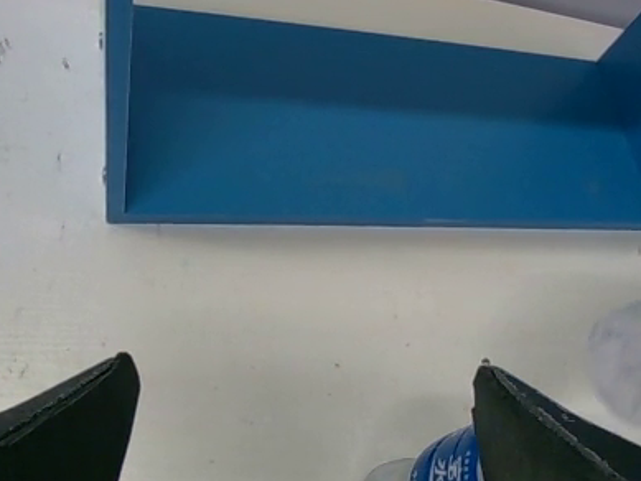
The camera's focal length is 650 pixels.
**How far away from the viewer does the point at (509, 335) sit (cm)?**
It's 51.1 centimetres away.

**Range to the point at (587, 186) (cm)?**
I'd say 59.9 centimetres.

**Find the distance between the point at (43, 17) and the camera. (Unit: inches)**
It's roughly 20.5 inches from the lens.

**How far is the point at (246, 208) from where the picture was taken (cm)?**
Its depth is about 48.3 centimetres.

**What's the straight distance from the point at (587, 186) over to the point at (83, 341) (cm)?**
roughly 45.6 centimetres

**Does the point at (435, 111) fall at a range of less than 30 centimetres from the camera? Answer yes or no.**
no

